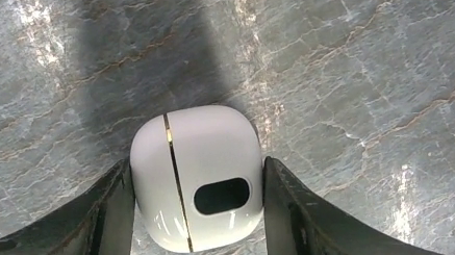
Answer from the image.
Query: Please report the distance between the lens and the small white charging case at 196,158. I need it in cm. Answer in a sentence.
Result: From where the picture was taken, the small white charging case at 196,158 is about 13.0 cm away.
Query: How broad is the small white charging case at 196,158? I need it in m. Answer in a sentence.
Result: From the image, the width of the small white charging case at 196,158 is estimated at 0.043 m.
